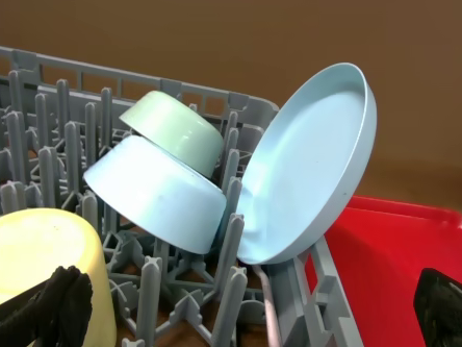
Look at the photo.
<question>Which way, and how far, should the hand shift sideways to be centered on the cup at (x=19, y=259)? [mm] A rough figure will do.</question>
<answer>100 mm to the left</answer>
<question>What's the camera's distance to the cup at (x=19, y=259)? [mm] A rough figure will do.</question>
<answer>143 mm</answer>
